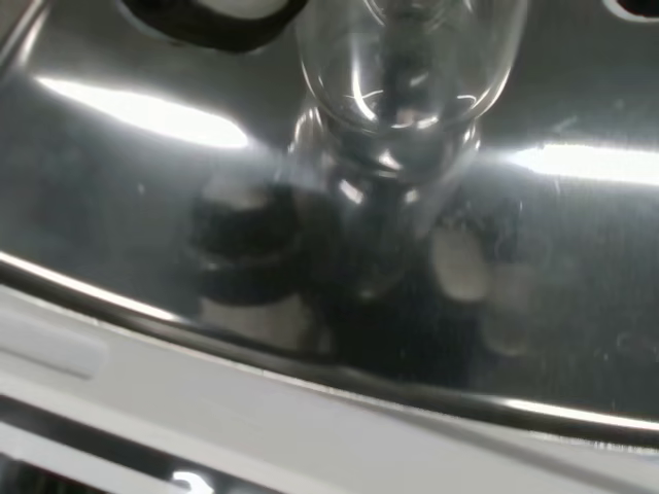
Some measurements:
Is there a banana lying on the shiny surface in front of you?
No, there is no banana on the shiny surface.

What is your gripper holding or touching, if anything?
I can't clearly see my gripper holding or touching anything.

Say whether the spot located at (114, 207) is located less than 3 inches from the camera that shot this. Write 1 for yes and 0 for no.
0

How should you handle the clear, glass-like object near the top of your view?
Grip it gently and keep it steady.

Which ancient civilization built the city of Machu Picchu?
The Inca civilization built Machu Picchu.

